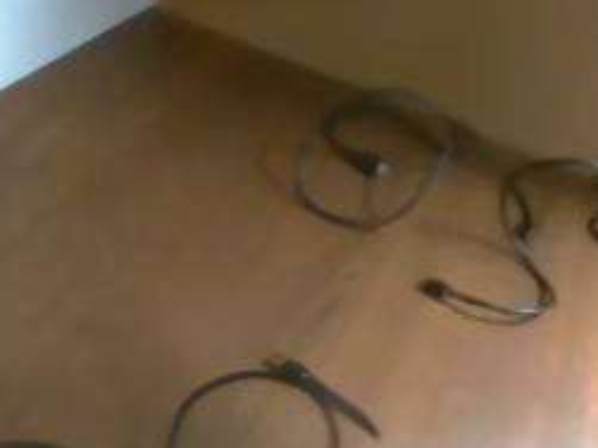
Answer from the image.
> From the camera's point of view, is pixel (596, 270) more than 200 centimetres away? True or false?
False.
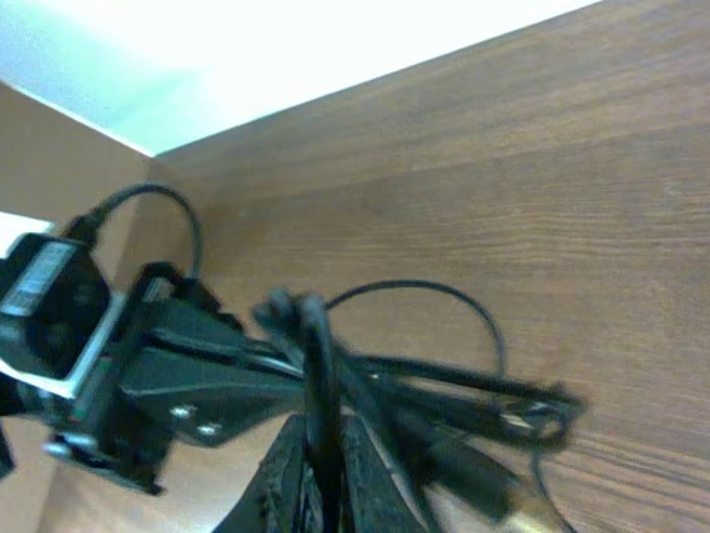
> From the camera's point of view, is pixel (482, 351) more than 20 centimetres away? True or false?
True.
